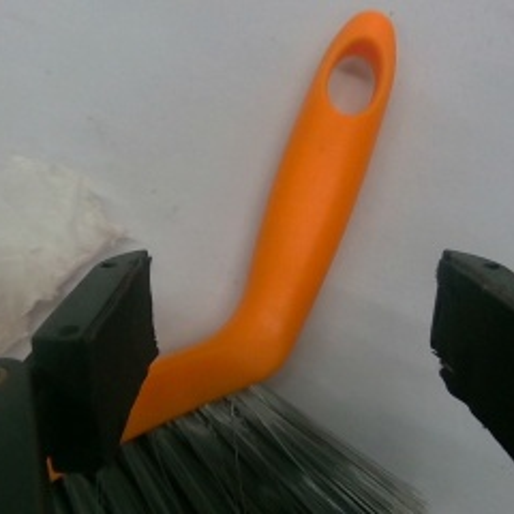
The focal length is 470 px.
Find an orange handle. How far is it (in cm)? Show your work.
Location: (315, 202)
Edge pixels: (193, 408), (395, 45)
Size in pixels = sqrt((395 - 193)^2 + (408 - 45)^2) = 415 px
True size: about 12.0 cm
Depth = focal length * true size / size in pixels = 470 * 12.0 / 415 = 13.6 cm
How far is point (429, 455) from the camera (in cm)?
13.9
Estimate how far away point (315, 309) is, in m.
0.14
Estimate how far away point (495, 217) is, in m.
0.15
